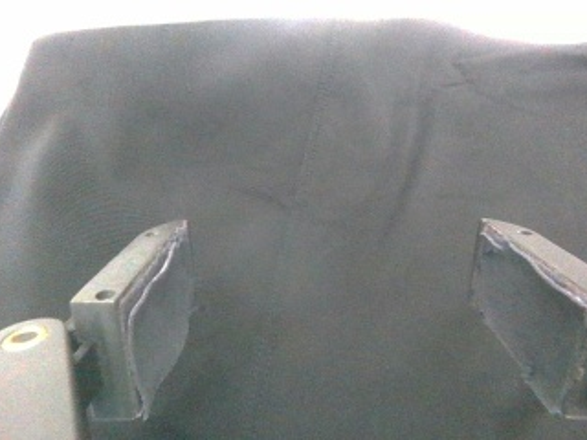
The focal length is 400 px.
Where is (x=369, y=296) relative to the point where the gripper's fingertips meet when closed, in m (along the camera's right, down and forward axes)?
(0.017, 0.019, 0.026)

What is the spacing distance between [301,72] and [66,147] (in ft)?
0.347

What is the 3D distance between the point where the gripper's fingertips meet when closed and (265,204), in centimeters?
4.7

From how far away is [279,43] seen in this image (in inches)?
7.58

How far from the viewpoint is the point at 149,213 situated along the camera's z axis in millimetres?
148

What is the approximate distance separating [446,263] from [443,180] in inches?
1.43

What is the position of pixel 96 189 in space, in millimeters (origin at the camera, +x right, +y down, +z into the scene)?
(-75, -12, 151)

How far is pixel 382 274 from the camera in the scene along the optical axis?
14.4 centimetres

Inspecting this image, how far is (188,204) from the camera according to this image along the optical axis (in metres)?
0.151

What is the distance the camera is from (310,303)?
13.7cm

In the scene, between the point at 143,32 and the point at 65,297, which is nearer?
the point at 65,297

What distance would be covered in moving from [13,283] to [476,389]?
0.157 metres

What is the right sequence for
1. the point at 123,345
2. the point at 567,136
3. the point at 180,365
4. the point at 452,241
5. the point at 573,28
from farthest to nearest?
the point at 573,28 → the point at 567,136 → the point at 452,241 → the point at 180,365 → the point at 123,345

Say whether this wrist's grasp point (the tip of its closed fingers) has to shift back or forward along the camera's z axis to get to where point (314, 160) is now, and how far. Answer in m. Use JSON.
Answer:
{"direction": "forward", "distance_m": 0.050}

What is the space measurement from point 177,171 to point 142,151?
17mm

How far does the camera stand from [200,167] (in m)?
0.158

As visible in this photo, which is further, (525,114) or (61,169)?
(525,114)

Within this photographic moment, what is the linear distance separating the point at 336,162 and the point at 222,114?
0.174 feet

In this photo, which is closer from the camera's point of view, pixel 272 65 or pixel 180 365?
pixel 180 365

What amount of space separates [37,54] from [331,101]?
13.5 cm

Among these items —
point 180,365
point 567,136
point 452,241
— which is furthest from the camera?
point 567,136

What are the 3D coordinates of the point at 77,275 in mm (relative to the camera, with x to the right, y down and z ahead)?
(-73, 19, 135)

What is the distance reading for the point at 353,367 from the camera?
0.129m

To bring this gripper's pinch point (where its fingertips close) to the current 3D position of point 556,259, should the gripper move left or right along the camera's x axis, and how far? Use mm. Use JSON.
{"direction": "right", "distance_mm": 42}

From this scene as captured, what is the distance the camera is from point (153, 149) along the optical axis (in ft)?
0.528

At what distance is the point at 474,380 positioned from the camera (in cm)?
13.0

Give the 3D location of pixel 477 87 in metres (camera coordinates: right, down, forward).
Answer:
(0.088, -0.063, 0.189)
